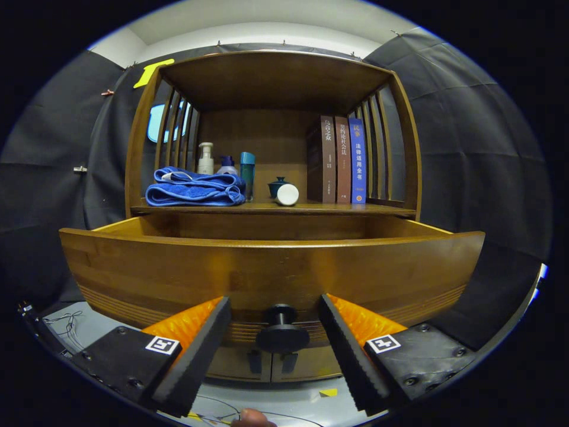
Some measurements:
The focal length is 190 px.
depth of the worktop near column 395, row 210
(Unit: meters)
0.314m
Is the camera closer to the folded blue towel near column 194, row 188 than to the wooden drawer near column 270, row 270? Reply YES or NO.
NO
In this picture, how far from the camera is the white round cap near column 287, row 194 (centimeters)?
33.5cm
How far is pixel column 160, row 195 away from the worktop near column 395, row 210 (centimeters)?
42.5cm
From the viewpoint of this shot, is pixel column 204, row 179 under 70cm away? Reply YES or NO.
YES
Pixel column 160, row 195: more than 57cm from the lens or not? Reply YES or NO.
NO
